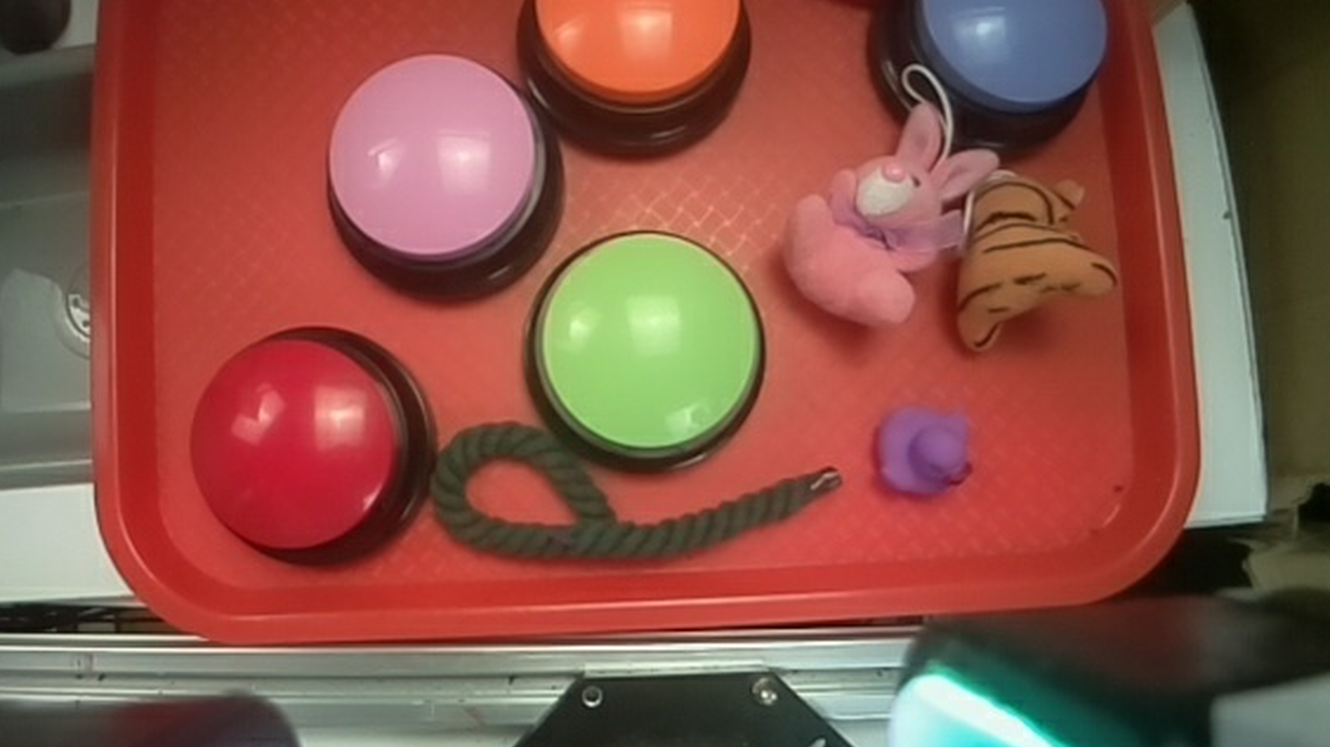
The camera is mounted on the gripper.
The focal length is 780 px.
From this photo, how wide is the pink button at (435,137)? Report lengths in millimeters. 73 mm
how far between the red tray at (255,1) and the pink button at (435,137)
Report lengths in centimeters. 11.5 cm
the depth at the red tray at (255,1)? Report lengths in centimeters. 29.9 cm
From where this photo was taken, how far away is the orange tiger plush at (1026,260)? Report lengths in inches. 10.1 in
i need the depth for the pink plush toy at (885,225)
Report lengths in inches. 10.5 in
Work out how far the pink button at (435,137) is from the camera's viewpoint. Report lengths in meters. 0.266 m
